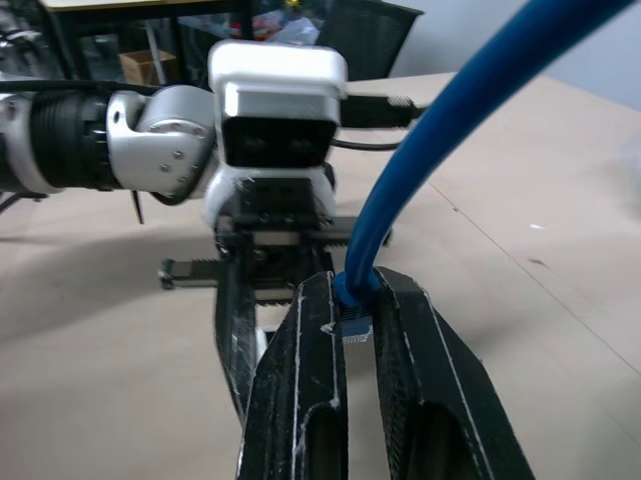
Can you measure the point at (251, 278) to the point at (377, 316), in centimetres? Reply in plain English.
The point at (251, 278) and the point at (377, 316) are 7.9 cm apart.

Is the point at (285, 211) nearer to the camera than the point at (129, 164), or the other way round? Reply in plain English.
Of the point at (285, 211) and the point at (129, 164), the one nearer the lens is the point at (285, 211).

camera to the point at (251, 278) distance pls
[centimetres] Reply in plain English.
Seen from the camera, the point at (251, 278) lies at a depth of 15.3 cm.

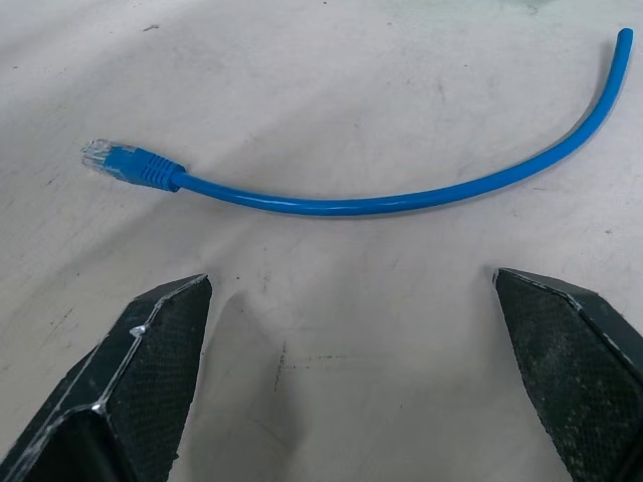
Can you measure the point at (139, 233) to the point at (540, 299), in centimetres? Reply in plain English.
The point at (139, 233) and the point at (540, 299) are 11.5 cm apart.

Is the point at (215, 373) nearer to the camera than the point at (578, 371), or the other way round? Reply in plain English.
Of the point at (215, 373) and the point at (578, 371), the one nearer the lens is the point at (578, 371).

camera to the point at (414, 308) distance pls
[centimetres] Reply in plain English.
Seen from the camera, the point at (414, 308) lies at a depth of 10.6 cm.

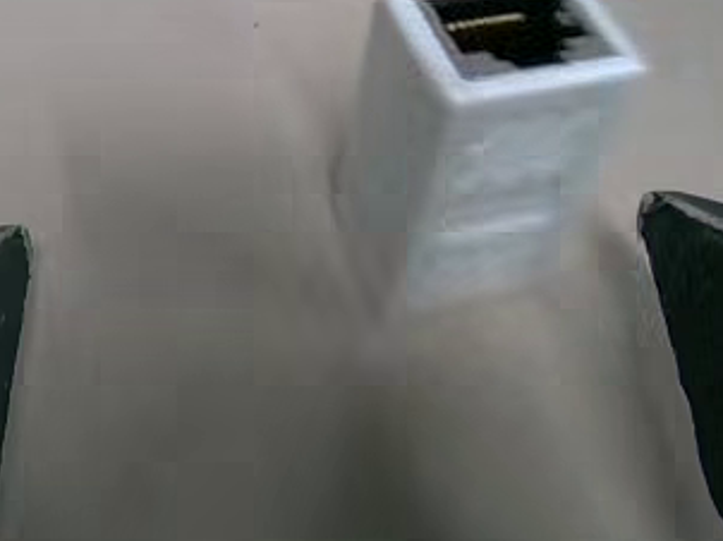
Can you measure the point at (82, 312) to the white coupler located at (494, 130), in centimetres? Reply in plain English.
The point at (82, 312) and the white coupler located at (494, 130) are 4.8 cm apart.

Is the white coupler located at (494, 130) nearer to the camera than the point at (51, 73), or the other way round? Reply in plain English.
Of the white coupler located at (494, 130) and the point at (51, 73), the one nearer the lens is the white coupler located at (494, 130).

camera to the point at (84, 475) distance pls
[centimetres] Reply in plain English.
Seen from the camera, the point at (84, 475) lies at a depth of 9.2 cm.

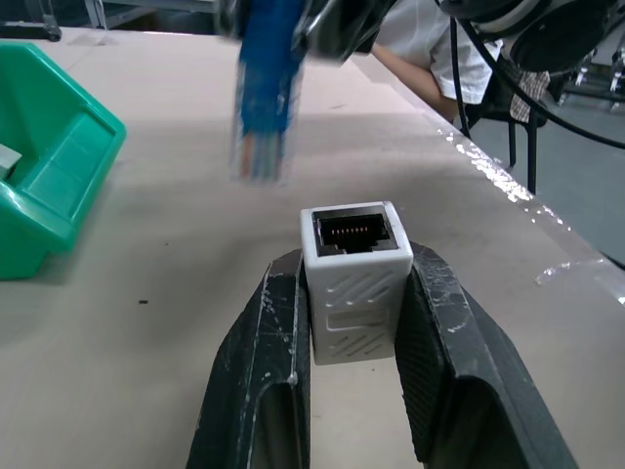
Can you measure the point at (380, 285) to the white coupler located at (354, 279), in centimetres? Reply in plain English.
The point at (380, 285) and the white coupler located at (354, 279) are 0.6 cm apart.

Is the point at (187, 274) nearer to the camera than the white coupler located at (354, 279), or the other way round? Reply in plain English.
Of the point at (187, 274) and the white coupler located at (354, 279), the one nearer the lens is the white coupler located at (354, 279).

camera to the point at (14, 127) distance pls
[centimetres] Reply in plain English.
Seen from the camera, the point at (14, 127) lies at a depth of 22.6 cm.

